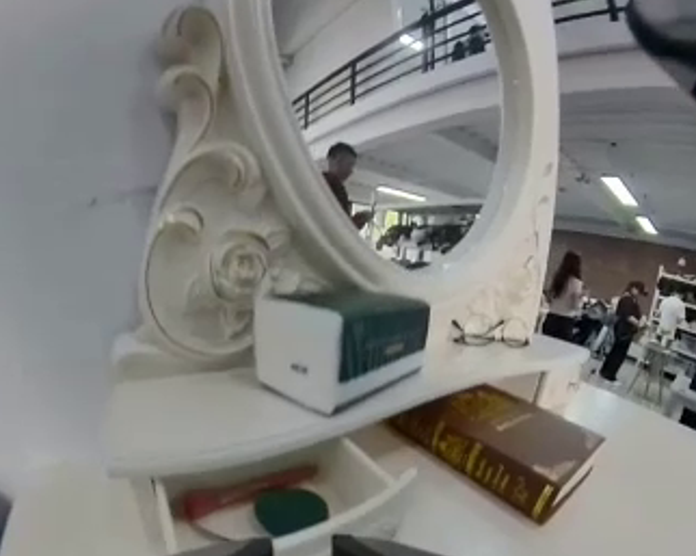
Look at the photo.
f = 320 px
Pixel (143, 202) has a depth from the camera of 26.3 cm.
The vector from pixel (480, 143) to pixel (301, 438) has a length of 452.7 cm.
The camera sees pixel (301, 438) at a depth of 19.0 cm.
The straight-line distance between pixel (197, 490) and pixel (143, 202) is 24.7 cm.
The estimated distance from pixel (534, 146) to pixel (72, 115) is 63.3 cm.
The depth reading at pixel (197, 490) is 18.6 cm.
